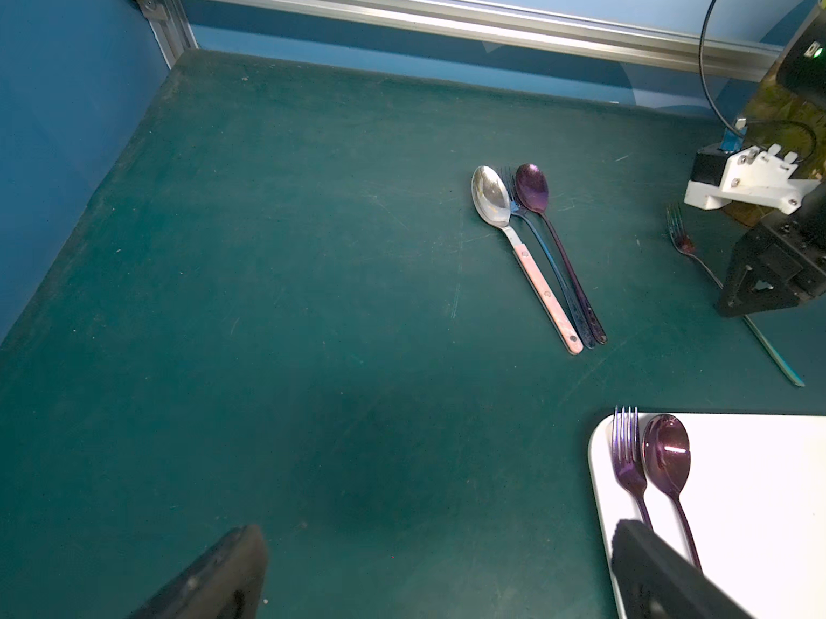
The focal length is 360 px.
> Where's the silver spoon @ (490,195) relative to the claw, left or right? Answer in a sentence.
With respect to the fingers, the silver spoon @ (490,195) is located on the right.
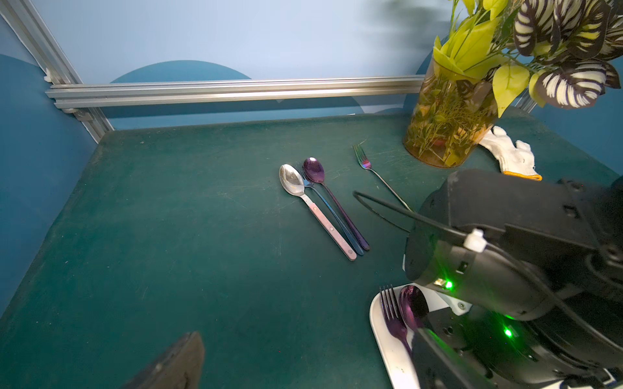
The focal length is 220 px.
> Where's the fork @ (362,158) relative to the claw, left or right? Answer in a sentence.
With respect to the fingers, the fork @ (362,158) is located on the right.
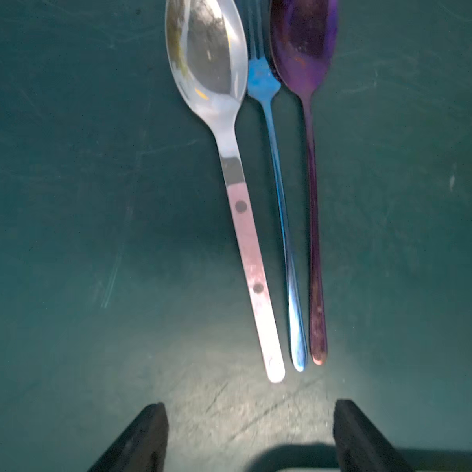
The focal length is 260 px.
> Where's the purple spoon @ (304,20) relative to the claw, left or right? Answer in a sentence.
With respect to the fingers, the purple spoon @ (304,20) is located on the right.
